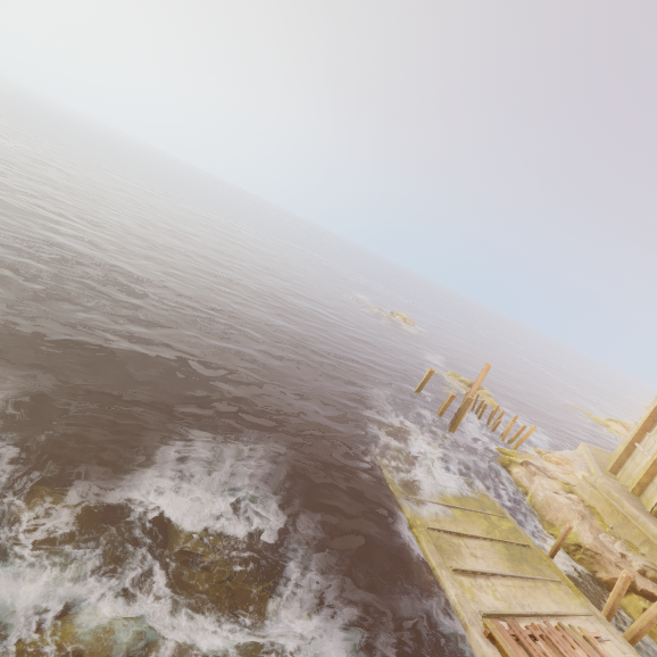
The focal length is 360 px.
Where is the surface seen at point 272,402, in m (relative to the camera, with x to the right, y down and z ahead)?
(-3.00, 4.00, 19.76)

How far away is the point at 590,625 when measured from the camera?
12.8 meters

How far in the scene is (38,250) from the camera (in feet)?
81.1

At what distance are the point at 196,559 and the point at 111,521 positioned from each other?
102 inches

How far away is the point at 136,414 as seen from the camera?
14495 millimetres

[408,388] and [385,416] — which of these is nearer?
[385,416]

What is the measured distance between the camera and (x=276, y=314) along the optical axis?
3554 cm

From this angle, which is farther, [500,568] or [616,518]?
[616,518]

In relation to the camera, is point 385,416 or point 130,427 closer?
point 130,427

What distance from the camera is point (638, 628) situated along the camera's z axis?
12.8 meters

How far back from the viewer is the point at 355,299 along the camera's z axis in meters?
62.6

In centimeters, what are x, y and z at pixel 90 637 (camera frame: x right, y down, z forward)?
(-458, 595, 729)

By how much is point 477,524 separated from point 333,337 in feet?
75.7

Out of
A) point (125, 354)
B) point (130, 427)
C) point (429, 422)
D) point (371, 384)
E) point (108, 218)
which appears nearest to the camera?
point (130, 427)

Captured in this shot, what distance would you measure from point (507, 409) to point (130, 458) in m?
39.3

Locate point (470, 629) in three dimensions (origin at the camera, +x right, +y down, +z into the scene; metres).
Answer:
(4.09, 8.66, 10.64)

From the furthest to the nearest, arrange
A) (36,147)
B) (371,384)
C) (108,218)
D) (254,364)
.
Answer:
(36,147) > (108,218) > (371,384) > (254,364)

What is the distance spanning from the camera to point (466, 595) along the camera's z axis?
11888 mm

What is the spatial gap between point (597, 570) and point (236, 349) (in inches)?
852

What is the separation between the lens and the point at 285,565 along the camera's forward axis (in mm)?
11006

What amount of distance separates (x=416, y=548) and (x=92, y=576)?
1009cm

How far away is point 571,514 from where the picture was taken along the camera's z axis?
18.4m

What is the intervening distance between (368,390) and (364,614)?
17.4 m
